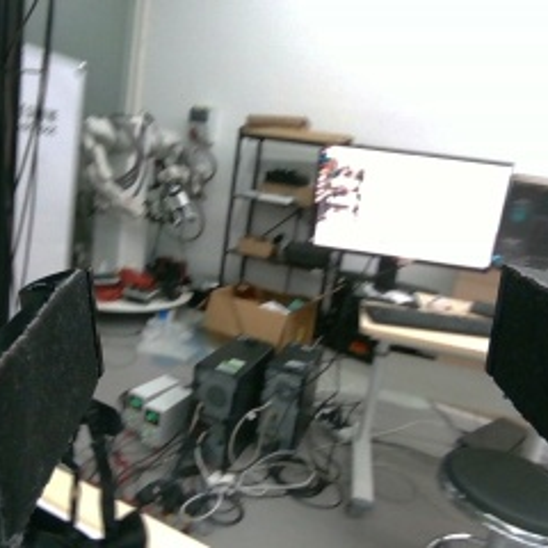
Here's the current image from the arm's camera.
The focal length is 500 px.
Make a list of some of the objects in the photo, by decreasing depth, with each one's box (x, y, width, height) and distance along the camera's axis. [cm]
black metal shelf: [219, 128, 133, 167], 365.7 cm
open cardboard box: [206, 283, 111, 66], 283.9 cm
brown cardboard panel: [452, 269, 48, 35], 240.3 cm
computer monitor: [313, 146, 201, 123], 169.4 cm
black power supply box: [192, 338, 82, 130], 169.2 cm
black keyboard: [365, 306, 128, 30], 150.8 cm
white desk: [347, 306, 142, 210], 137.7 cm

